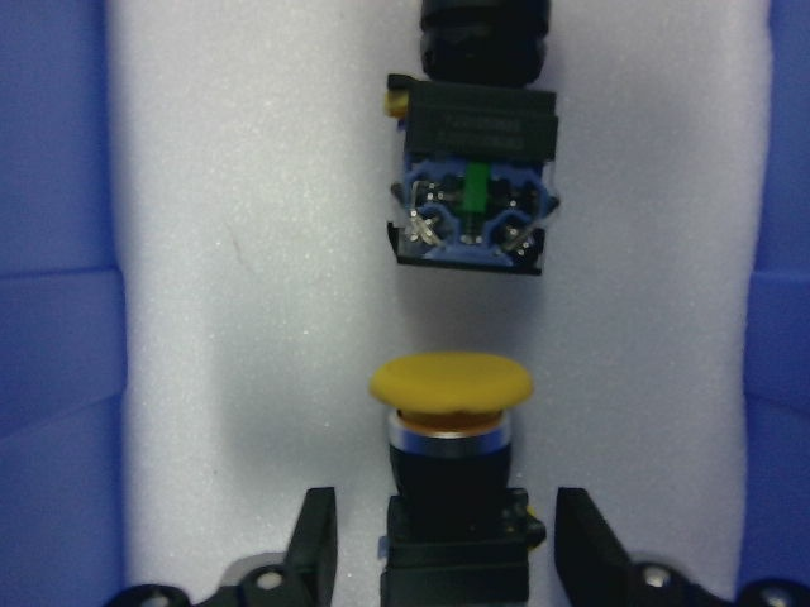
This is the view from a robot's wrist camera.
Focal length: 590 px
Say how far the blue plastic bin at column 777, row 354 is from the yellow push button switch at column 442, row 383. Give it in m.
0.085
